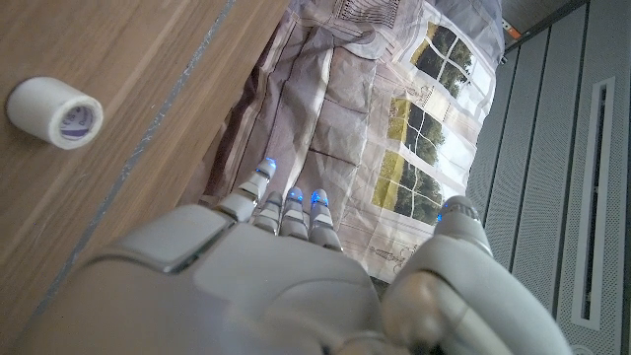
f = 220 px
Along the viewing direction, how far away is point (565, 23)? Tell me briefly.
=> 1586mm from the camera.
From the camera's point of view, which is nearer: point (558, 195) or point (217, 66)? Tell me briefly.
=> I'd say point (217, 66).
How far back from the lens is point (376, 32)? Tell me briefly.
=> It's 712mm away.
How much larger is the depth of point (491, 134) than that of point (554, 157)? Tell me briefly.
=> About 472mm further away.
